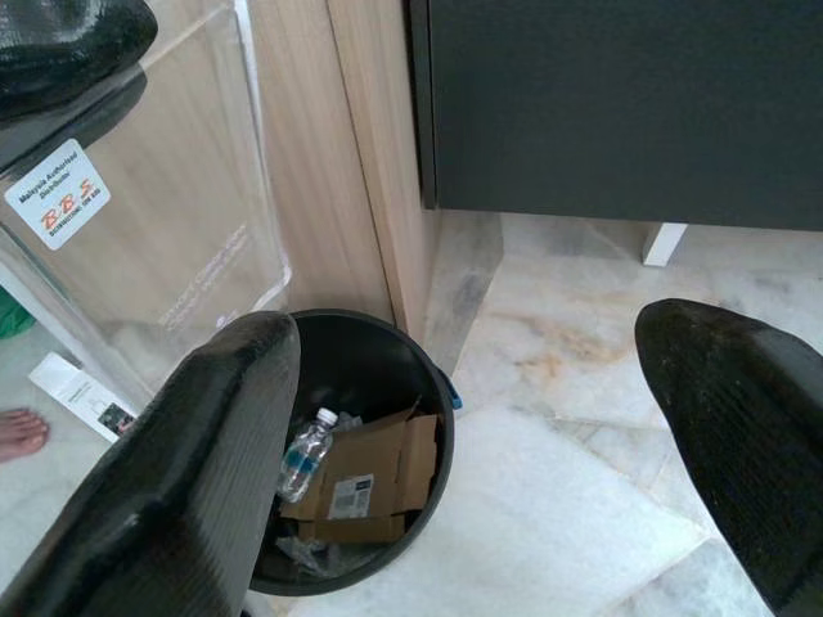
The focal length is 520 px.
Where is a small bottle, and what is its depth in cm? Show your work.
Pixel: (307, 451)
Edge pixels: (281, 497), (330, 410)
Size in pixels = √((330 − 281)² + (497 − 410)²) = 100 px
True size ≈ 13.3 cm
Depth = focal length × true size / size in pixels = 520 × 13.3 / 100 = 69.2 cm
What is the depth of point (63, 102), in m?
0.108
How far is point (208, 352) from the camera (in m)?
0.075
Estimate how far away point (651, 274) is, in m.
0.897
